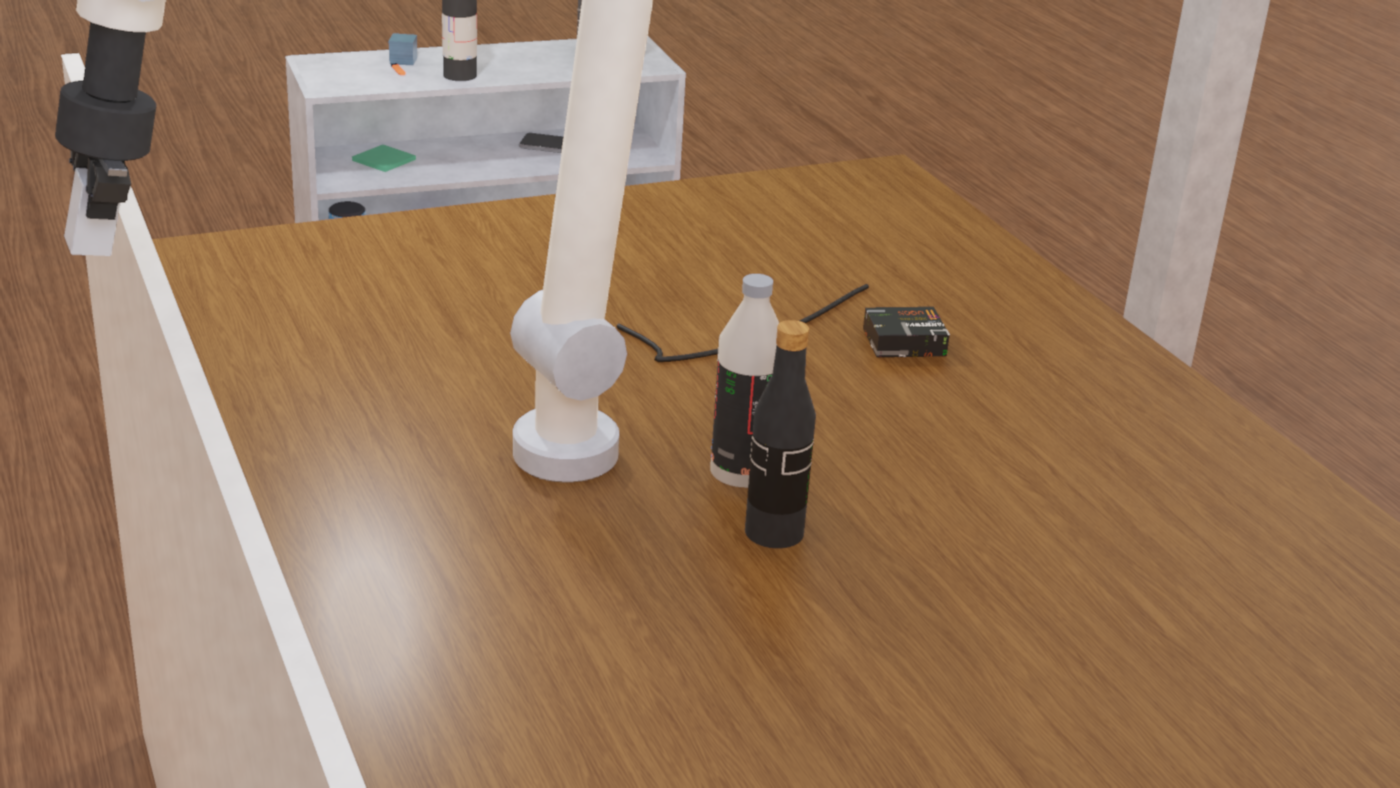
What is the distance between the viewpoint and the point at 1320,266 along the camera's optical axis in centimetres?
445.2

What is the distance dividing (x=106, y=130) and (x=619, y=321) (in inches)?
33.58

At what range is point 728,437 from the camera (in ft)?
6.097

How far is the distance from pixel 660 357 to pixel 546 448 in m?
0.290

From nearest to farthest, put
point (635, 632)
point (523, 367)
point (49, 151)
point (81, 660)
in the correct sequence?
point (635, 632), point (523, 367), point (81, 660), point (49, 151)

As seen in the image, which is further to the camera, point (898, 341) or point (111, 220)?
point (898, 341)

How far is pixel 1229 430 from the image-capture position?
2.046 metres

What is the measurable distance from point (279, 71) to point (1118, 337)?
3.593 m

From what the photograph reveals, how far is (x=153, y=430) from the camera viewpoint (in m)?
1.805

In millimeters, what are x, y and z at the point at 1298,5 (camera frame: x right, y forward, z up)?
(2147, 6457, 1394)

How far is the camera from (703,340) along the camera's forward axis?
2.167 m

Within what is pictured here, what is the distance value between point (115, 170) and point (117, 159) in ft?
0.059

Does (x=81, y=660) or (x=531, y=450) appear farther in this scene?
(x=81, y=660)

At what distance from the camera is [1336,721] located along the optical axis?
1.596 m

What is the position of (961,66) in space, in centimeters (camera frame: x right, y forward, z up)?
(82.0, 564.5, 102.7)

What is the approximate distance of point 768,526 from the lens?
177.4 centimetres

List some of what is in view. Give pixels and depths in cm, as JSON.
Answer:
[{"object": "box", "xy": [905, 332], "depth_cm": 214.8}]

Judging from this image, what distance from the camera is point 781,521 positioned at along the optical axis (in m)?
1.769
